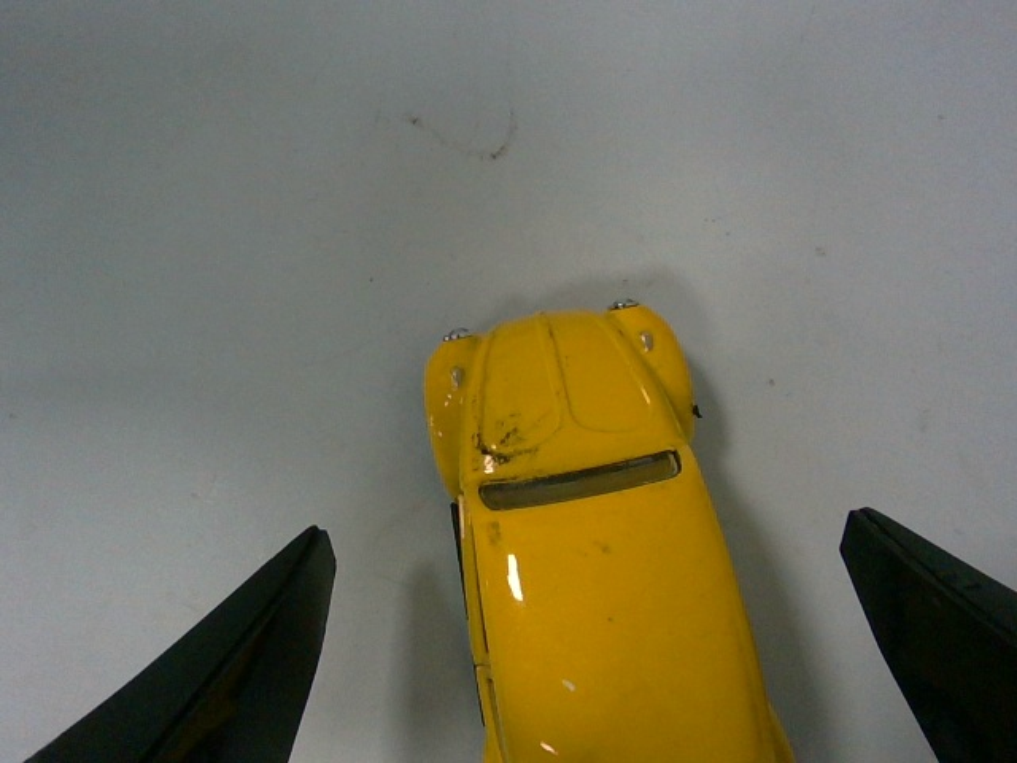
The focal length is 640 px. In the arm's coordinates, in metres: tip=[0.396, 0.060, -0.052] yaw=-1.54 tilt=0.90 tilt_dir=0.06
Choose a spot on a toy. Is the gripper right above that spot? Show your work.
Toy: at (596, 539)
Going straight down, the gripper lands at: (558, 531)
Error right in the picture ≈ 0.006 m
Error up in the picture ≈ -0.002 m
Picture right, in the arm's axes = (cos(yaw), sin(yaw)) = (cos(-1.54), sin(-1.54)) = (0.031, -1.000)
Picture up, in the arm's axes = (-sin(yaw), cos(yaw)) = (1.000, 0.031)
Move = error right × picture right + error up × picture up = 0.006 × (0.031, -1.000) + (-0.002) × (1.000, 0.031) = (-0.002, -0.006) m
New position = tip + move = (0.396, 0.060) + (-0.002, -0.006) = (0.394, 0.054) m
Distance to move = √((-0.002)² + (-0.006)²) = 0.006 m
Lined up (within 0.02 m)? 0.006 < 0.02, so yes
